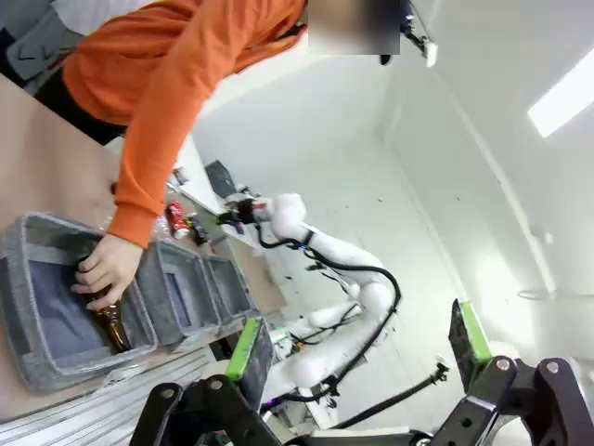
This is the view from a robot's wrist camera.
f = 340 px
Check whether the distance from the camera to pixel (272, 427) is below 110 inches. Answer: yes
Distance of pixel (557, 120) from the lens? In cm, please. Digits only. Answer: 131.1
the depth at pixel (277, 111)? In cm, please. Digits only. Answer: 289.8
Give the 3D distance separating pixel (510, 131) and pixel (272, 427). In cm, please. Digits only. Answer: 208.0
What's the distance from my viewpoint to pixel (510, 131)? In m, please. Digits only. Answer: 1.755
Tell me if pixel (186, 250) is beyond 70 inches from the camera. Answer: no
